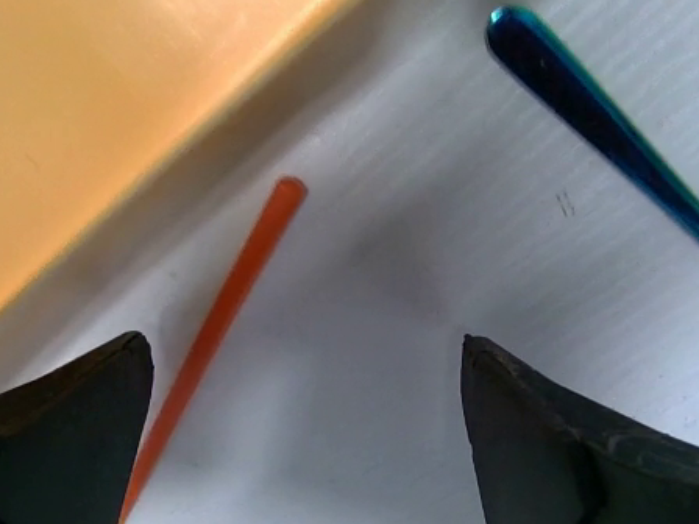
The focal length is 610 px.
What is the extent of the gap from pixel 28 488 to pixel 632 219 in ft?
0.45

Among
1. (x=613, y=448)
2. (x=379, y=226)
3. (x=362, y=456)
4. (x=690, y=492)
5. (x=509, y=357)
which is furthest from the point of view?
(x=362, y=456)

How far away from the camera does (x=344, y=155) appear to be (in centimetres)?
14.3

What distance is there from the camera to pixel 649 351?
158 millimetres

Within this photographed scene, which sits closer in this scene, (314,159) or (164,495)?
(314,159)

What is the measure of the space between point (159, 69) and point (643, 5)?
10.4 centimetres

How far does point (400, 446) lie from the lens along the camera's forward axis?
17.0 cm

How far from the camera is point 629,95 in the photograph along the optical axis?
0.14 m

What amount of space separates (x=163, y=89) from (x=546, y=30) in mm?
85

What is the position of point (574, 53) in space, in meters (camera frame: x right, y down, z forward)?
(0.048, -0.045, 0.134)

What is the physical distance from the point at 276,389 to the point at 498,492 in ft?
0.23

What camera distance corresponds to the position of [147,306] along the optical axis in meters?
0.16

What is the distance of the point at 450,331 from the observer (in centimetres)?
15.8

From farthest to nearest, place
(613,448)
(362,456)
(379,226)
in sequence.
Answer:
(362,456)
(379,226)
(613,448)

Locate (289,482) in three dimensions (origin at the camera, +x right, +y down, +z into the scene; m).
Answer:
(-0.018, 0.064, 0.176)

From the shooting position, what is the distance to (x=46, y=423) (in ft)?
0.30

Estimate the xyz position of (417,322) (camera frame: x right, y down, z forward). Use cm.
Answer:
(1.7, 1.5, 15.7)

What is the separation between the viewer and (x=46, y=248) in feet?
0.50

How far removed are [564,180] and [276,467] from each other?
0.359 ft

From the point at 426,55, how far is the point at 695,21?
0.06m

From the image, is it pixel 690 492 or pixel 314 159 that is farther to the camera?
pixel 314 159

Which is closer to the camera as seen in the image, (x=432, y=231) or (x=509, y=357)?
(x=509, y=357)

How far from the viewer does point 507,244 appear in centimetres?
14.9
